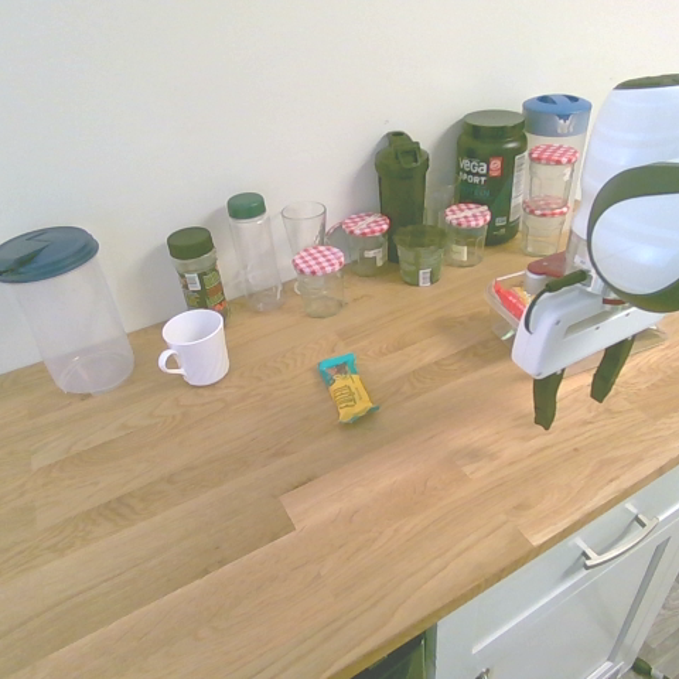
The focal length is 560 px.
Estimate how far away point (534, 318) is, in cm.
50.1
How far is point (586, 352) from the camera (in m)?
0.55
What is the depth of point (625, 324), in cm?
56.2
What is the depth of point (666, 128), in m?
0.42
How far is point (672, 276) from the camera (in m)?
0.35
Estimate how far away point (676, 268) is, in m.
0.35
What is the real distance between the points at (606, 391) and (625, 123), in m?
0.31
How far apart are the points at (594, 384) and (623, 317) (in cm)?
11.8
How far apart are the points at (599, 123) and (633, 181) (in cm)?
12.1
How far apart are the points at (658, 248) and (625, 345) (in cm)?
27.6
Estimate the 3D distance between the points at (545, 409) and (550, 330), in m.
0.13
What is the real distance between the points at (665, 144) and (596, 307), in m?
0.15
